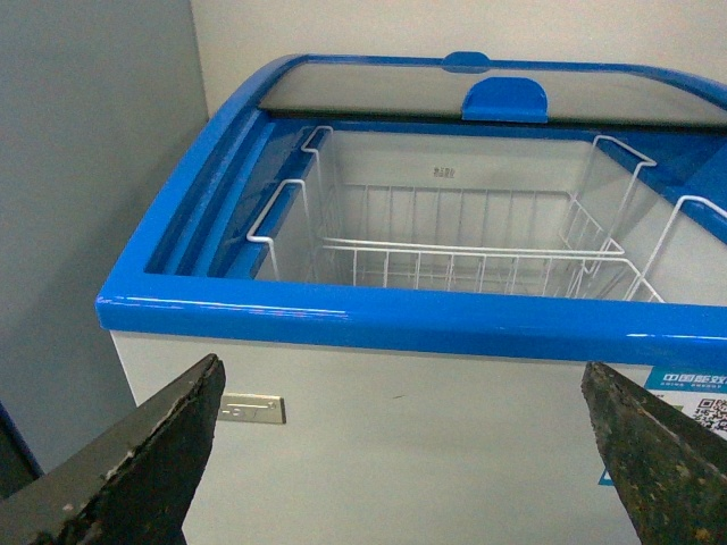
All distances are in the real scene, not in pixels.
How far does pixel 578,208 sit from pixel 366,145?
Roughly 342 millimeters

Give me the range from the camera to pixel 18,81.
Roughly 404 millimeters

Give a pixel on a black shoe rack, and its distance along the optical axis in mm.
No black shoe rack in this image

